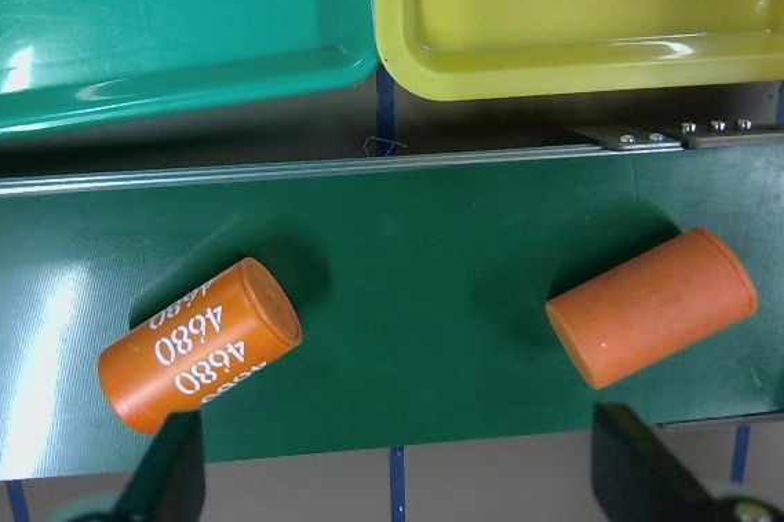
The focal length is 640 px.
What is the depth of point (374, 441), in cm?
32.9
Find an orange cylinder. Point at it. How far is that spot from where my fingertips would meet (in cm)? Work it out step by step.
Where the fingertips would meet: pixel (394, 426), depth ≈ 16.0 cm
Orange cylinder: pixel (230, 325), depth ≈ 26.9 cm
Forward = object depth - fingertip depth = 26.9 - 16.0 = 10.9 cm
Right of the fingertips ≈ -6.2 cm
Down from the fingertips ≈ -0.2 cm
Straight-line distance = √(forward² + right² + down²) = √(10.9² + (-6.2)² + (-0.2)²) = 12.5 cm
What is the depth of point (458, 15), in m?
0.344
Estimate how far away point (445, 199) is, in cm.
30.0
